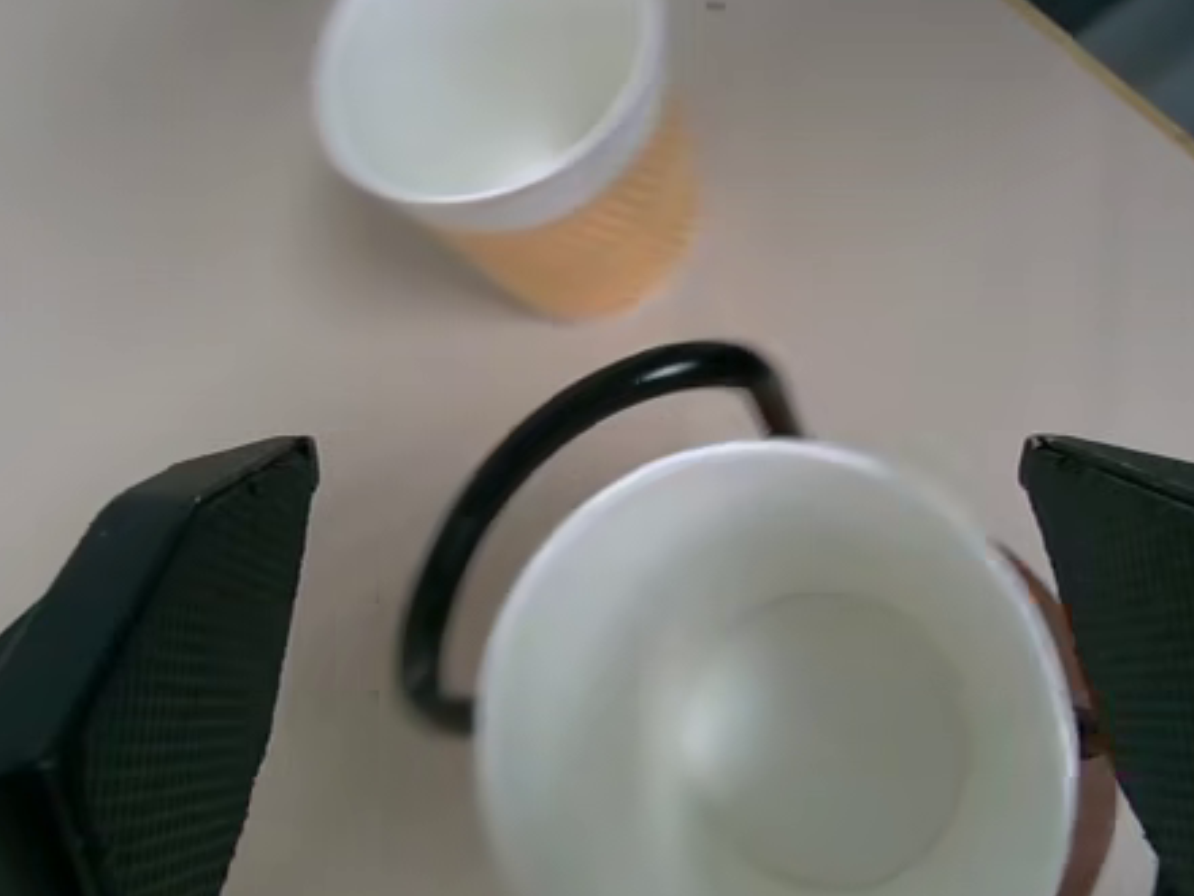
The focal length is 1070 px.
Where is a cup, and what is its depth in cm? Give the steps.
Position in the image: (488, 77)
Endpoints: (323, 144), (664, 86)
Apparent size = sqrt((664 - 323)**2 + (144 - 86)**2) = 346 px
Actual size ~ 7.2 cm
Distance from the camera = focal length * actual size / apparent size = 1070 * 7.2 / 346 = 22.3 cm
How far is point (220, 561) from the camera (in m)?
0.079
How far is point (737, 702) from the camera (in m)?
0.206
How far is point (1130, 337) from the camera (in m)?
0.237
